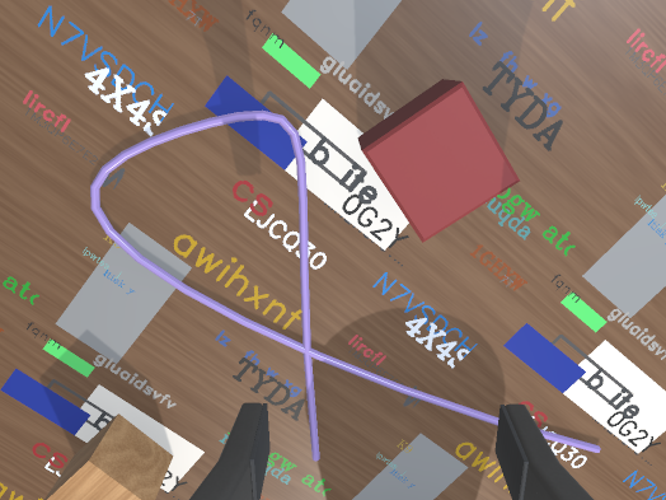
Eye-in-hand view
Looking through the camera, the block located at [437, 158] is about 0.172 meters away.
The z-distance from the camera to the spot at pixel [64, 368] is 0.235 meters.
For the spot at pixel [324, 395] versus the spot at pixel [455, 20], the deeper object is the spot at pixel [324, 395].
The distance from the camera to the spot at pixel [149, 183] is 0.211 meters.
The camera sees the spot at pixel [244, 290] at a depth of 0.224 meters.
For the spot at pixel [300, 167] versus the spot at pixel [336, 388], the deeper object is the spot at pixel [336, 388].
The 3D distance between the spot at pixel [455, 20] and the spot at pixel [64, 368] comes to 0.205 meters.
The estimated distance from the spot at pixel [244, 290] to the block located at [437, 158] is 0.096 meters.
